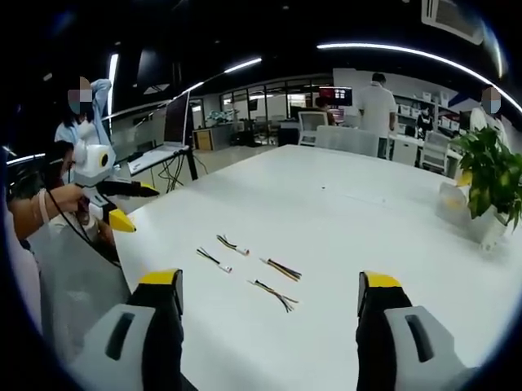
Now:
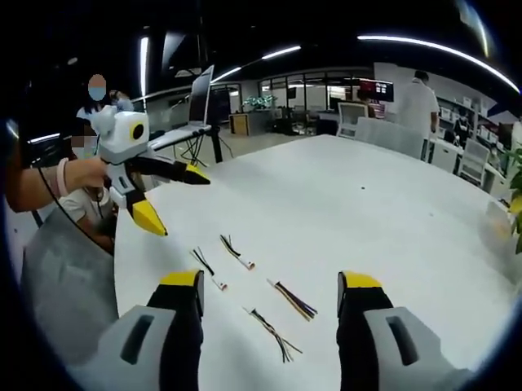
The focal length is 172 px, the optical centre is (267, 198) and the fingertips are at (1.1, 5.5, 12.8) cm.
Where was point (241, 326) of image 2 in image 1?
[248, 293]
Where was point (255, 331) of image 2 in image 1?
[260, 294]
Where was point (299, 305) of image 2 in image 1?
[288, 272]
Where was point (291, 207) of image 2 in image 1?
[268, 208]
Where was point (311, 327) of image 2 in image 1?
[300, 285]
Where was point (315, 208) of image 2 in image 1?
[287, 208]
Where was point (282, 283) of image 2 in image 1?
[271, 259]
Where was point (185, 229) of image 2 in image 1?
[185, 234]
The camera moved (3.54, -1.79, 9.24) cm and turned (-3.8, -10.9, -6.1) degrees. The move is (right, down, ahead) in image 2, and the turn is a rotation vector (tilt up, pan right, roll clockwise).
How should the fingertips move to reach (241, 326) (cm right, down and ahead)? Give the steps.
Match in image 1: (248, 293)
Lens distortion: too large to triangulate
Estimated depth ~ 16.0 cm
Right of the camera ~ -3.1 cm
Down from the camera ~ 15.1 cm
Offset = (right, down, depth) - fingertips = (-3.1, 15.1, 16.0) - (1.1, 5.5, 12.8) = (-4.2, 9.6, 3.2) cm
Would closing now pinch that exact spot? no
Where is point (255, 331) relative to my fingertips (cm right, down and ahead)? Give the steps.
Match in image 1: (260, 294)
Lens distortion: too large to triangulate
Estimated depth ~ 15.4 cm
Right of the camera ~ -1.4 cm
Down from the camera ~ 15.3 cm
Offset = (right, down, depth) - fingertips = (-1.4, 15.3, 15.4) - (1.1, 5.5, 12.8) = (-2.5, 9.8, 2.6) cm
Would closing now pinch that exact spot? no
